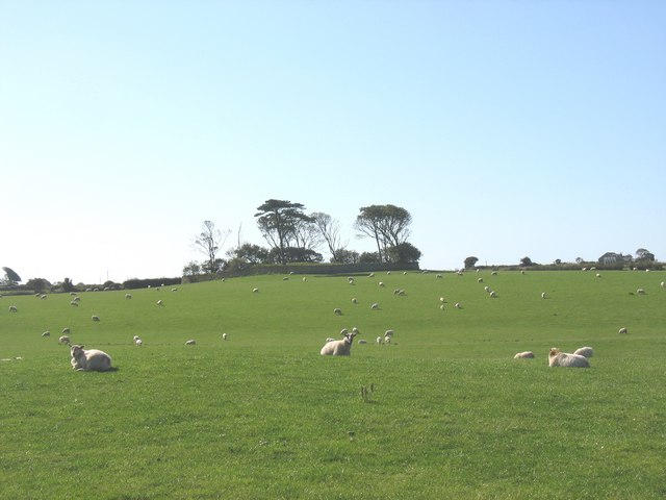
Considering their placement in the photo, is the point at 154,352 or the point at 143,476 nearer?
the point at 143,476

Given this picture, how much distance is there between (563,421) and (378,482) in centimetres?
493

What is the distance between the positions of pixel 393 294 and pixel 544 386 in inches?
1750

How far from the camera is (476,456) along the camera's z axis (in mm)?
11758

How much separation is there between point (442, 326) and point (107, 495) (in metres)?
37.2

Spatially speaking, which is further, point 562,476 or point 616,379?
point 616,379

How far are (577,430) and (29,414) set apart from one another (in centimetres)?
1111

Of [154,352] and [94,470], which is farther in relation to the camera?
[154,352]

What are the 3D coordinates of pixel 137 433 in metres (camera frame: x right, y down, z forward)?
(-3.70, 3.48, 12.85)

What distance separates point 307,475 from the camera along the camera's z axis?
11.0 m

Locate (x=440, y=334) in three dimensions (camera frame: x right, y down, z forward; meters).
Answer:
(6.65, 5.23, 41.81)

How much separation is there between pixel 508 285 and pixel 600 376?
45788 mm

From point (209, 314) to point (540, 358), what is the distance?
111ft

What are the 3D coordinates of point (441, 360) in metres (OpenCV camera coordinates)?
(3.54, 3.61, 22.05)

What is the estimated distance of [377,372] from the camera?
60.0 ft

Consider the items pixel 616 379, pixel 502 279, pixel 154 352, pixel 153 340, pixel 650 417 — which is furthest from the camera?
pixel 502 279

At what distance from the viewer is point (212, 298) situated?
2522 inches

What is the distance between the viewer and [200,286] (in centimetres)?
7862

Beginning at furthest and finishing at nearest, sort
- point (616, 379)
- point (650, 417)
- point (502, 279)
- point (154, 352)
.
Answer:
point (502, 279), point (154, 352), point (616, 379), point (650, 417)

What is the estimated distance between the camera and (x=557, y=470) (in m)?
11.2

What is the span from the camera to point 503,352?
31.5 meters

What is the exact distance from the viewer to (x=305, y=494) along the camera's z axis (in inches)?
405

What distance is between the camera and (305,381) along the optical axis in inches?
658
